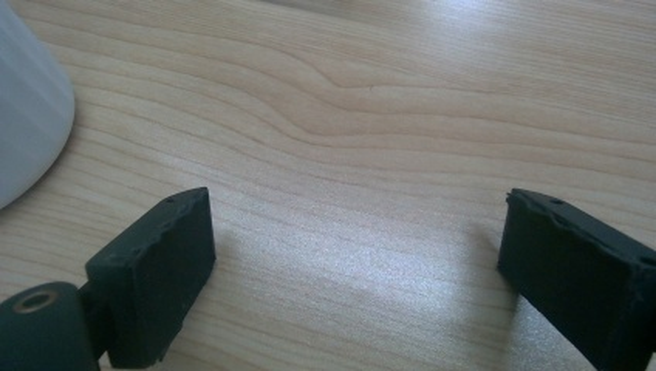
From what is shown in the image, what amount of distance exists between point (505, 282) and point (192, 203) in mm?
89

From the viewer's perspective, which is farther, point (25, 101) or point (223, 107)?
point (223, 107)

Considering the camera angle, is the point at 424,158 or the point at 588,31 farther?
the point at 588,31

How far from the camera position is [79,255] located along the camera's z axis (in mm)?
102

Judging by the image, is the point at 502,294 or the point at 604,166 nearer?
the point at 502,294

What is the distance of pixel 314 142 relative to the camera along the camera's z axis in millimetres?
121

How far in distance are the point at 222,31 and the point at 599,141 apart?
0.157 metres

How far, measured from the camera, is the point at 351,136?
0.400 feet

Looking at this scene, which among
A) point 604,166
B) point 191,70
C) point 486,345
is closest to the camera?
point 486,345

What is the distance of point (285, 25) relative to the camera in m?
0.150

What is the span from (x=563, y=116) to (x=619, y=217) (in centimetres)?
4.1

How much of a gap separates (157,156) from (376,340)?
9.4 cm

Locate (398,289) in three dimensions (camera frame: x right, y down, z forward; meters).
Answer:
(0.021, 0.030, 0.097)

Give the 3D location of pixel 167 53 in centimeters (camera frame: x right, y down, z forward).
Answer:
(-6.8, -5.6, 14.2)

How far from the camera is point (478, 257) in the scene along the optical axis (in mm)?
102

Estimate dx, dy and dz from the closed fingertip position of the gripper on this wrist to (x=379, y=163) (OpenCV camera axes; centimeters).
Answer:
(0.9, -1.4, 0.5)

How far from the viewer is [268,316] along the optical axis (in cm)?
9.4

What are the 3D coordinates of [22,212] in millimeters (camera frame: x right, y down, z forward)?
(-99, 9, 108)

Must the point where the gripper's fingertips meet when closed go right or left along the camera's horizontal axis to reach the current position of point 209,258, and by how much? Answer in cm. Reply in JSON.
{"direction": "left", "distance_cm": 4.1}

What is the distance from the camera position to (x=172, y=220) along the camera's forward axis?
7.0cm

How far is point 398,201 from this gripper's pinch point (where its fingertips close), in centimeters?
1.5

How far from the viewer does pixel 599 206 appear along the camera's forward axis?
110 millimetres

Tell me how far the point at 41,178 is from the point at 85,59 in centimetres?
5.8

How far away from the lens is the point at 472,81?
135mm

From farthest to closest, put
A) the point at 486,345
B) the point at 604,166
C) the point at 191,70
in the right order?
the point at 191,70
the point at 604,166
the point at 486,345

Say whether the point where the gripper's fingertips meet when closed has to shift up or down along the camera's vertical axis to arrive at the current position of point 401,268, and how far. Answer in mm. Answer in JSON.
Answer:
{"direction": "down", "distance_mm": 18}
